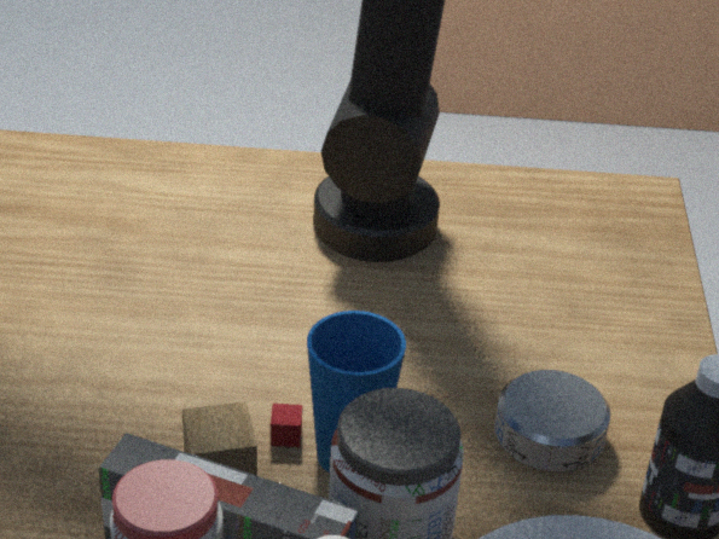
From where the picture was taken, the jar at column 398, row 477 is about 91 cm away.
The estimated depth of the cup at column 352, row 352 from the camera is 104 cm.
Measured in 3D, the distance from the block at column 221, row 435 to the point at column 328, row 216 is 30 cm.
The point at column 346, row 47 lies at a distance from the point at column 224, row 439 of about 198 cm.
The camera is separated from the block at column 221, row 435 by 100 cm.
When the point at column 346, row 47 and the point at column 309, row 400 are compared by distance to the camera, the closer is the point at column 309, row 400.
